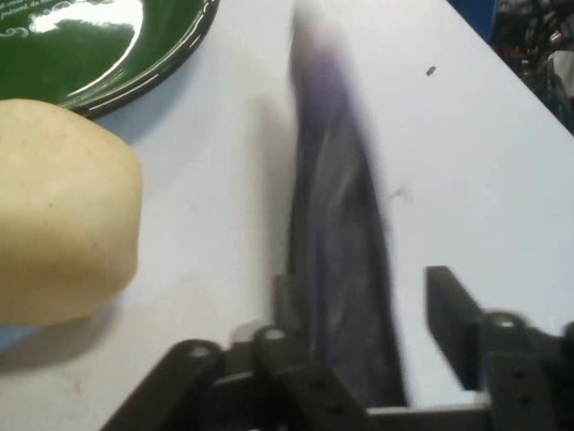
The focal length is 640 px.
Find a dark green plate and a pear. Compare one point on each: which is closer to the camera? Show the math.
Dark green plate: pixel (77, 25), depth ≈ 33.0 cm
Pear: pixel (22, 194), depth ≈ 19.9 cm
Depths: 19.9 < 33.0
Answer: pear
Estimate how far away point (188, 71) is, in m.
0.326
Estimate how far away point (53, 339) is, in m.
0.238
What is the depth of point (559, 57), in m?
0.699
